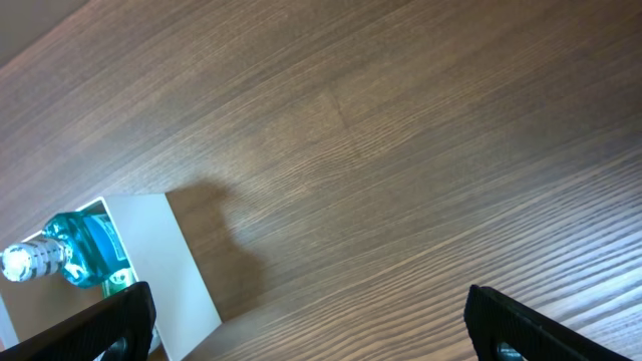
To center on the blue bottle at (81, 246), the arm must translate left.
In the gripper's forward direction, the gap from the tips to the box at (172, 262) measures 23 cm.
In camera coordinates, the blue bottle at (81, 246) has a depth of 30 cm.
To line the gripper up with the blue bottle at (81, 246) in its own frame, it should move 22 cm left and 11 cm down.
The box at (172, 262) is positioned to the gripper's left.
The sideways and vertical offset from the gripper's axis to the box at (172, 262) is 17 cm left and 17 cm down.
